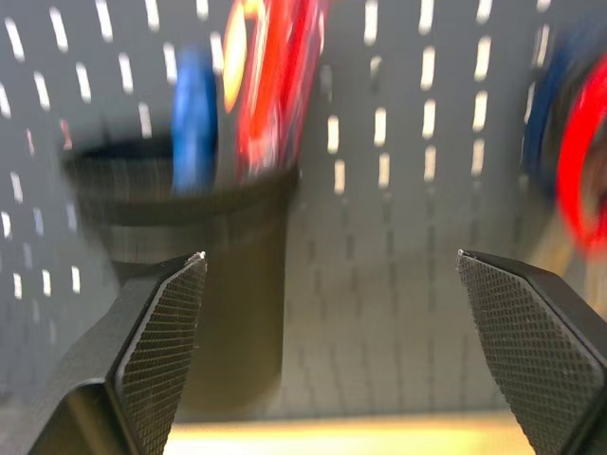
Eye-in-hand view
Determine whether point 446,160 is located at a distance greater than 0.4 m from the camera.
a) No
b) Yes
a
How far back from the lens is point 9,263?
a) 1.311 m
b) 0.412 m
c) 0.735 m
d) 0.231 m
d
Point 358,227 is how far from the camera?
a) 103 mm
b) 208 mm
b
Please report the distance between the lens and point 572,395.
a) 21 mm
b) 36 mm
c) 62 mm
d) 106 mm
c
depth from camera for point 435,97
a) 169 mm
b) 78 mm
a
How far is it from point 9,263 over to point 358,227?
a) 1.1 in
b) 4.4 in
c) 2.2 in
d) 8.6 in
d
